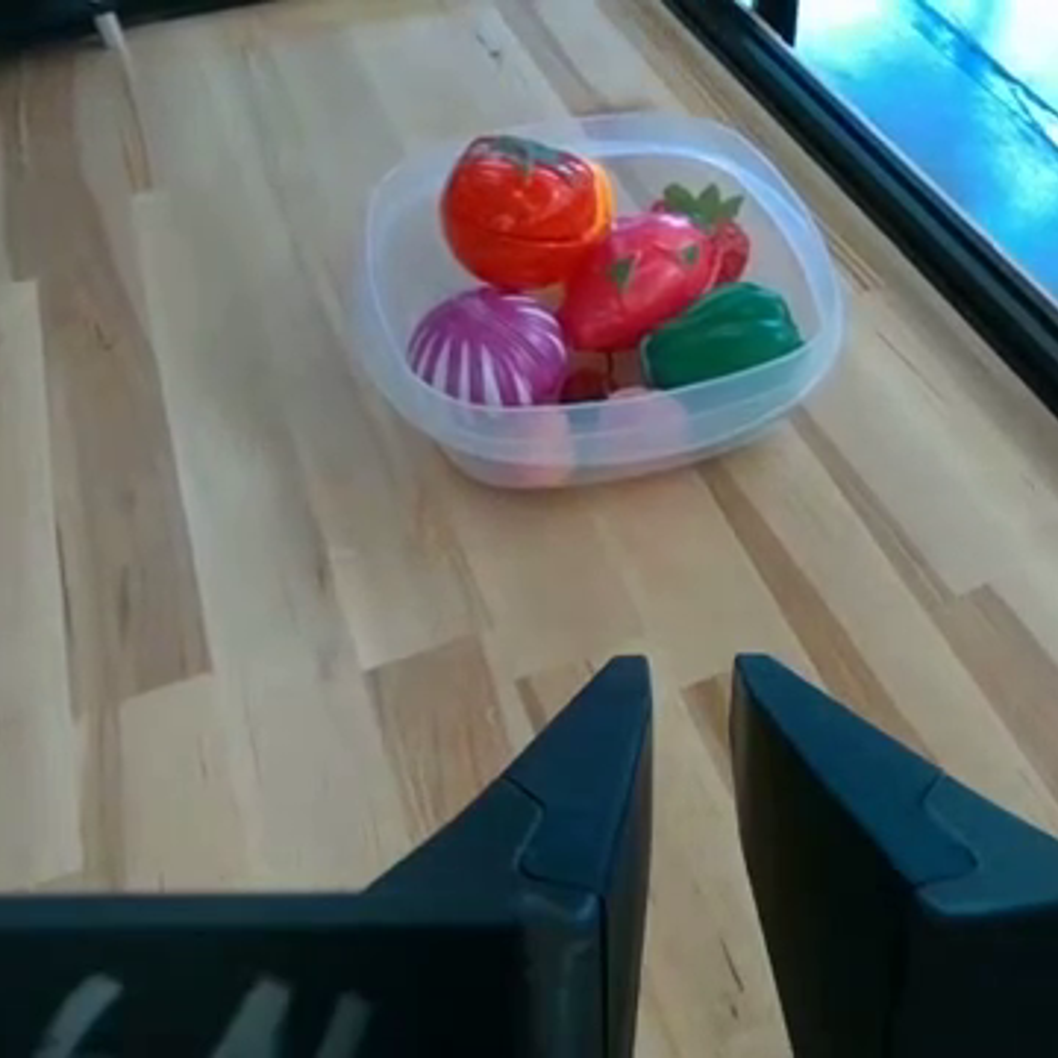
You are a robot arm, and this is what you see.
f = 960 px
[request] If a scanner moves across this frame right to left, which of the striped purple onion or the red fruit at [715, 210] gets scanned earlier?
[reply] The red fruit
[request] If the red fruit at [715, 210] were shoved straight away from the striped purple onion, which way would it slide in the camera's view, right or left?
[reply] Right
